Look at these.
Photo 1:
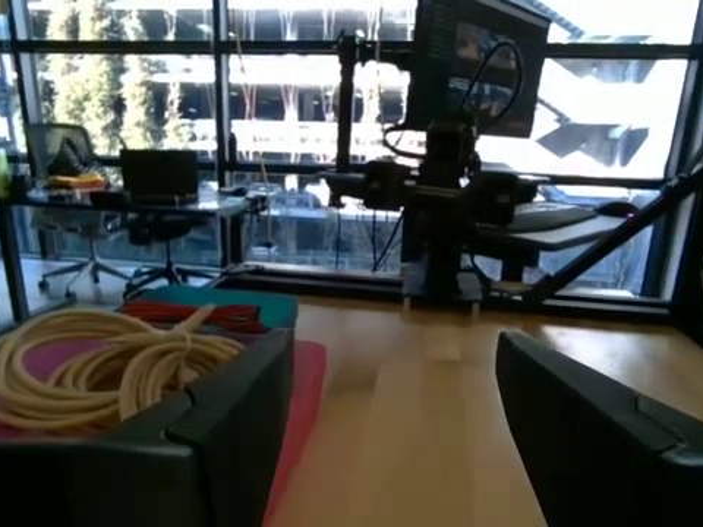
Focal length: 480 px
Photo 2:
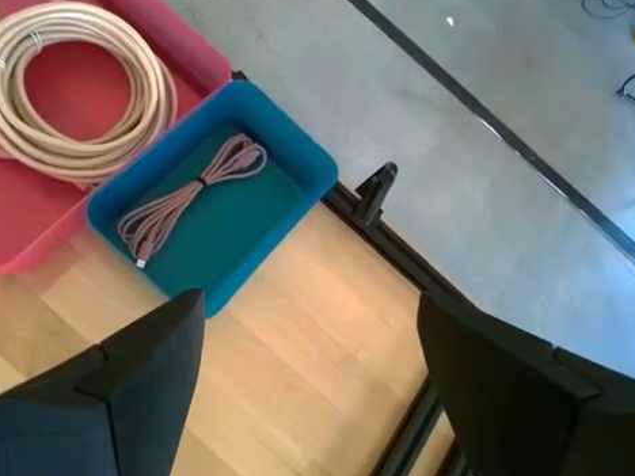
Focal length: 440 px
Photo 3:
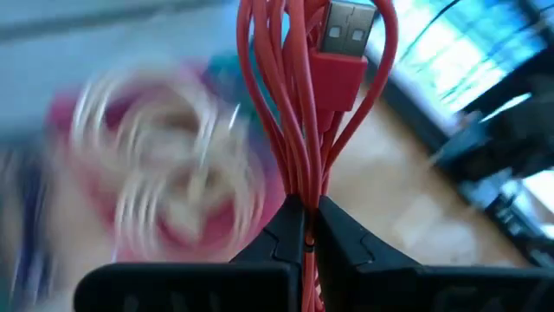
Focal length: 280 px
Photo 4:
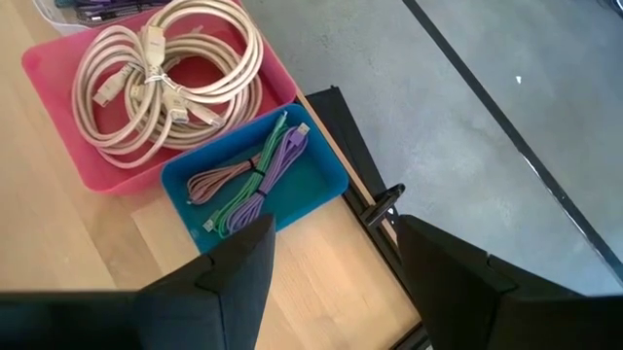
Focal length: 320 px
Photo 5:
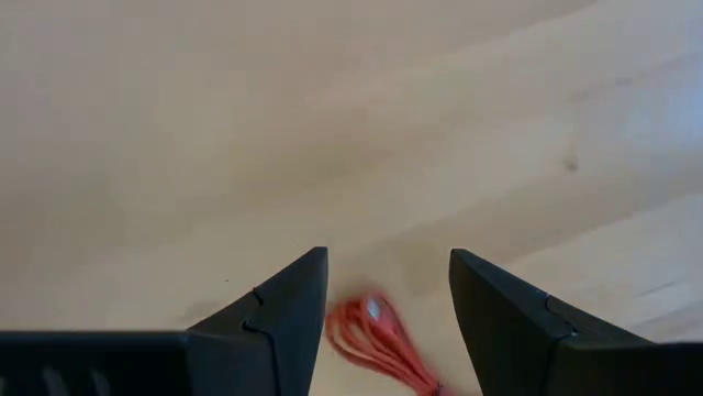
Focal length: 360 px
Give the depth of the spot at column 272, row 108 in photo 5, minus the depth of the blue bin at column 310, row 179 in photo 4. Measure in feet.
-0.8
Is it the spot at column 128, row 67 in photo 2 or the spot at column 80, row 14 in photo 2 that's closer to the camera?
spot at column 80, row 14 in photo 2
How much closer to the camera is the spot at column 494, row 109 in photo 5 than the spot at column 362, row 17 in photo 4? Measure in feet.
4.5
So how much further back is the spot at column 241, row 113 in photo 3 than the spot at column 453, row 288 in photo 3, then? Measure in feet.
1.1
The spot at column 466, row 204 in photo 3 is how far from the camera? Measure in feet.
1.6
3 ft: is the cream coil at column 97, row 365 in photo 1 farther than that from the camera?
nope
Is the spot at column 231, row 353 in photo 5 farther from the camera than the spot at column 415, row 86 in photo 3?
nope
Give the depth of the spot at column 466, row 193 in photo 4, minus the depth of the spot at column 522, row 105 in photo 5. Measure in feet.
4.0
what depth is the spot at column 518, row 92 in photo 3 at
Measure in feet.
2.5
